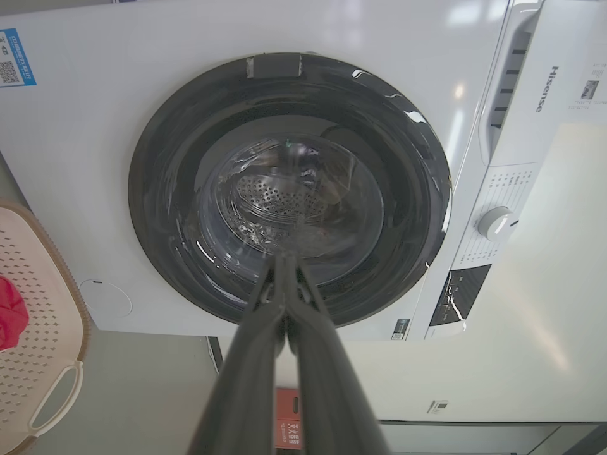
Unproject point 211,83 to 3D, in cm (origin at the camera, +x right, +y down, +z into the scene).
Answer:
(-10.0, -15.6, 32.6)

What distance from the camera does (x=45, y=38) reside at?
0.308 meters

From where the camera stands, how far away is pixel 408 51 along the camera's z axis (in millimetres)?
325

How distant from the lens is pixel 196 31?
0.312m

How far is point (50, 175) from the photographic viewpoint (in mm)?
402

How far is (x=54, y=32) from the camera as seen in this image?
306mm

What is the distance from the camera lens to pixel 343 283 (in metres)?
0.523

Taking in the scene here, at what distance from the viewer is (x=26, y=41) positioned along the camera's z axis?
1.016ft

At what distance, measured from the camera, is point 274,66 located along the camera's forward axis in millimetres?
318

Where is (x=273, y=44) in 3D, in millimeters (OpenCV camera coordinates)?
(-32, -194, 320)

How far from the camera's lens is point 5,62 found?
0.321m
